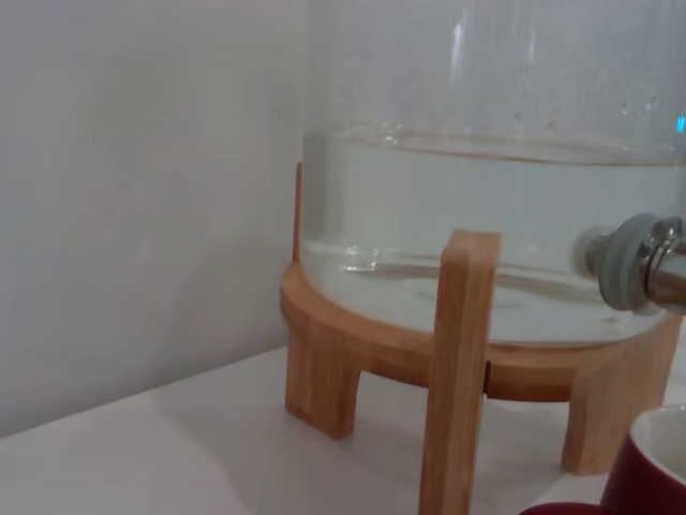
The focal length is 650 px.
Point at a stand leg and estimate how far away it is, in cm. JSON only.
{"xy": [460, 370], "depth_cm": 18.2}
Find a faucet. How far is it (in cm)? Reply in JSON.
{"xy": [645, 267], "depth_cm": 21.8}
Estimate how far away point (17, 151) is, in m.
0.31
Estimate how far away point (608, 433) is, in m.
0.33
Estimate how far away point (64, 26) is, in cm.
30.9
